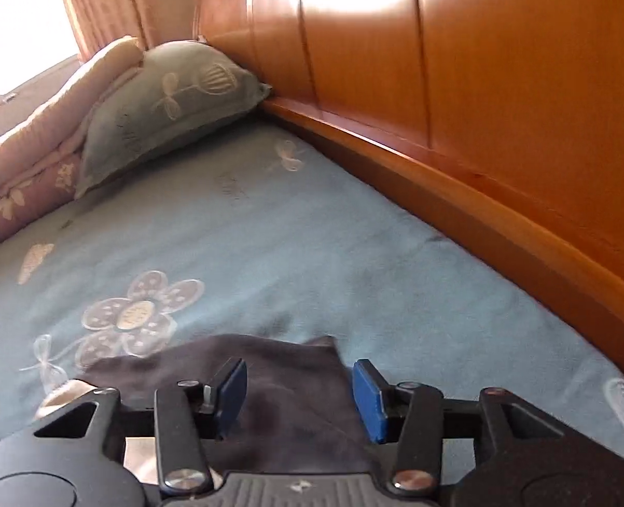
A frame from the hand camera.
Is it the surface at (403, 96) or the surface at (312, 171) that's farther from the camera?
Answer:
the surface at (312, 171)
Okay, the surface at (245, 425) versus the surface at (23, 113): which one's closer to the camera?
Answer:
the surface at (245, 425)
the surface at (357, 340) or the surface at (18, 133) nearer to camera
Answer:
the surface at (357, 340)
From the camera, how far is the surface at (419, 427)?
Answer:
around 0.070 metres
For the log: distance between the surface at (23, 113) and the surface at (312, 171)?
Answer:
around 2.385 metres
